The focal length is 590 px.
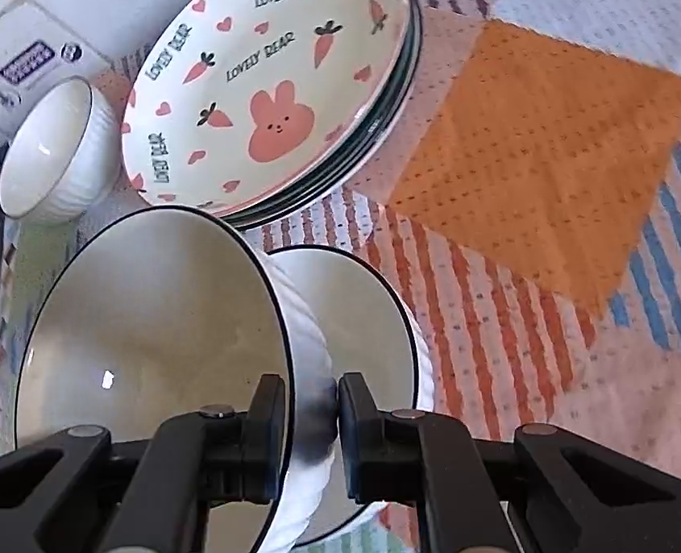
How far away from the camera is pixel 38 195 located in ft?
1.389

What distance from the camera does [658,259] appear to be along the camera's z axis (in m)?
0.224

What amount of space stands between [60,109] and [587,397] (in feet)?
1.382

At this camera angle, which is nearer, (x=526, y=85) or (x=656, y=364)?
(x=656, y=364)

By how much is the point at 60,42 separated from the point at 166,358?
39.5 centimetres

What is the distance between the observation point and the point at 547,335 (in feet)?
0.784

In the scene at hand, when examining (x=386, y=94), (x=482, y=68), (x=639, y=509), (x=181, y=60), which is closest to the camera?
(x=639, y=509)

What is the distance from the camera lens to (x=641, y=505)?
6.6cm

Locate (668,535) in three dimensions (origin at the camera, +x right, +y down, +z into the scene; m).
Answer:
(0.039, 0.031, 0.059)

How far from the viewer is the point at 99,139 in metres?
0.382

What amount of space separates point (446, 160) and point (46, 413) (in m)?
0.214

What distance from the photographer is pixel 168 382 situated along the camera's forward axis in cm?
17.9

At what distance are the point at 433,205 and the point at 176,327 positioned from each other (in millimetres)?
154

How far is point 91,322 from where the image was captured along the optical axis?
0.576ft

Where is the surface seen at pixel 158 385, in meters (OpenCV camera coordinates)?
(-0.056, 0.034, 0.179)

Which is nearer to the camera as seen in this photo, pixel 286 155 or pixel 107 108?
pixel 286 155

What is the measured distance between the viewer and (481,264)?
26.5 cm

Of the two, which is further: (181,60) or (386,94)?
(181,60)

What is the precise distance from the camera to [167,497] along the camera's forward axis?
0.069 m

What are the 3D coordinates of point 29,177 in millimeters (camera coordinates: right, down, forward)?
(-246, -77, 427)

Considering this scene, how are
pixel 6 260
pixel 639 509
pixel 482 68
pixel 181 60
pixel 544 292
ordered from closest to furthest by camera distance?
pixel 639 509 < pixel 544 292 < pixel 482 68 < pixel 181 60 < pixel 6 260

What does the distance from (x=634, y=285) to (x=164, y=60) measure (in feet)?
1.056

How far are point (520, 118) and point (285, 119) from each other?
128 mm
